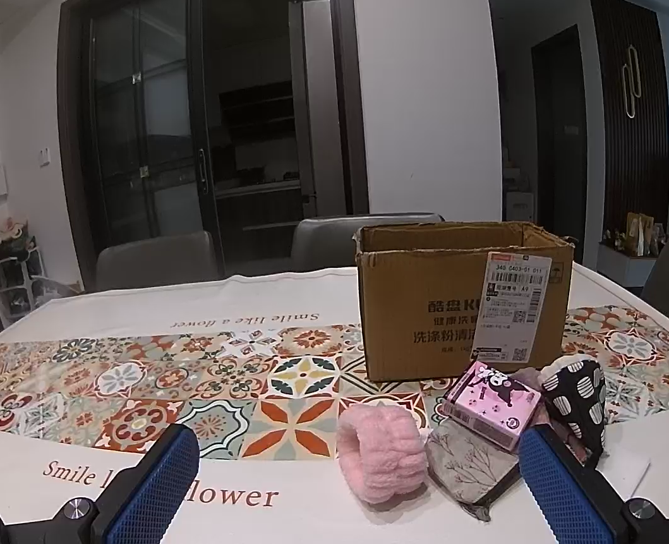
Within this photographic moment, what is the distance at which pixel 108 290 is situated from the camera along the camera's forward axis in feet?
3.030

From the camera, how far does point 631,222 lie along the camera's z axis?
1.995m

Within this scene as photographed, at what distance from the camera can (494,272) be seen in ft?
1.196

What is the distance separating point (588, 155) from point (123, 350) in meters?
3.011

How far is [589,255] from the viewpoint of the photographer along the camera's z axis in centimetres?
247.0

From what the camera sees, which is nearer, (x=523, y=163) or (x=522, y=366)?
(x=522, y=366)

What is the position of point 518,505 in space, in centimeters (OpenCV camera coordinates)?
(13.7, 17.2, 22.8)

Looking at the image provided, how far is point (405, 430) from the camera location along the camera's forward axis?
0.264m

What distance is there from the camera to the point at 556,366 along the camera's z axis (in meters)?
0.268

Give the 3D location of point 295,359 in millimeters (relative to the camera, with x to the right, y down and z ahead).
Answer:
(-50, 112, 489)

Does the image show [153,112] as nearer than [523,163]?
Yes

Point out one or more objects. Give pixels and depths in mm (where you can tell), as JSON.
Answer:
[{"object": "black-and-white patterned pouch", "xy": [574, 398], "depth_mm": 249}, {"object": "open cardboard box", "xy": [464, 301], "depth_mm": 377}, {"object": "pink tissue pack", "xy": [492, 404], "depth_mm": 275}, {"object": "fluffy pink band", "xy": [378, 453]}, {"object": "grey printed pouch", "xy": [469, 464], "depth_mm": 263}]

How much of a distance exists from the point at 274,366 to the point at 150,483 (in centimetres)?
40.9

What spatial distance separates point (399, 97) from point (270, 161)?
94.52 inches

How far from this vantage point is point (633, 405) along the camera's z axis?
0.304 metres

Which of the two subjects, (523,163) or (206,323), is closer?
(206,323)

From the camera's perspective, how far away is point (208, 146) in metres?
1.676

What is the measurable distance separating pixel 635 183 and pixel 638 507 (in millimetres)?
3002
